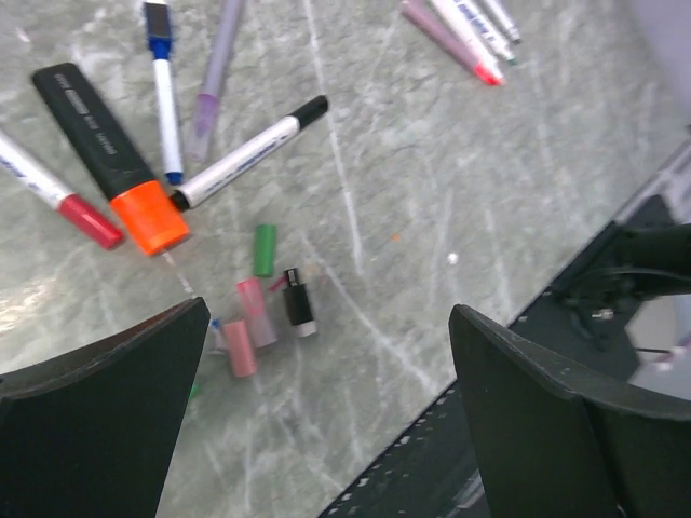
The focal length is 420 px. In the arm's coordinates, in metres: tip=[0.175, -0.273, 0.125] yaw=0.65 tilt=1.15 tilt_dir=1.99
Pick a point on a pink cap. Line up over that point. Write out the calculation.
Pink cap: pixel (241, 353)
Where the gripper would land: (250, 326)
Error right in the image ~ -0.004 m
Error up in the image ~ -0.014 m
Image right, in the arm's axes = (cos(yaw), sin(yaw)) = (cos(0.65), sin(0.65)) = (0.796, 0.605)
Image up, in the arm's axes = (-sin(yaw), cos(yaw)) = (-0.605, 0.796)
Move = error right * image right + error up * image up = -0.004 * (0.796, 0.605) + (-0.014) * (-0.605, 0.796) = (0.005, -0.014) m
Goal = tip + move = (0.175, -0.273) + (0.005, -0.014) = (0.180, -0.287) m
Length of the move = sqrt(0.005**2 + (-0.014)**2) = 0.015 m
Lined up already (within 0.02 m)? 0.015 < 0.02, so yes
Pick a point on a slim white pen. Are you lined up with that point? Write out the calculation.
Slim white pen: pixel (457, 16)
Where the gripper would land: (250, 326)
Error right in the image ~ 0.154 m
Error up in the image ~ 0.261 m
Image right, in the arm's axes = (cos(yaw), sin(yaw)) = (cos(0.65), sin(0.65)) = (0.796, 0.605)
Image up, in the arm's axes = (-sin(yaw), cos(yaw)) = (-0.605, 0.796)
Move = error right * image right + error up * image up = 0.154 * (0.796, 0.605) + 0.261 * (-0.605, 0.796) = (-0.035, 0.301) m
Goal = tip + move = (0.175, -0.273) + (-0.035, 0.301) = (0.140, 0.028) m
Length of the move = sqrt((-0.035)**2 + 0.301**2) = 0.303 m
Lined up (within 0.02 m)? 0.303 >= 0.02, so no
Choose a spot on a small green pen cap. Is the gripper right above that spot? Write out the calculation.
Small green pen cap: pixel (265, 232)
Where the gripper would land: (250, 326)
Error right in the image ~ 0.005 m
Error up in the image ~ 0.056 m
Image right, in the arm's axes = (cos(yaw), sin(yaw)) = (cos(0.65), sin(0.65)) = (0.796, 0.605)
Image up, in the arm's axes = (-sin(yaw), cos(yaw)) = (-0.605, 0.796)
Move = error right * image right + error up * image up = 0.005 * (0.796, 0.605) + 0.056 * (-0.605, 0.796) = (-0.030, 0.048) m
Goal = tip + move = (0.175, -0.273) + (-0.030, 0.048) = (0.145, -0.225) m
Length of the move = sqrt((-0.030)**2 + 0.048**2) = 0.057 m
Lined up (within 0.02 m)? 0.057 >= 0.02, so no
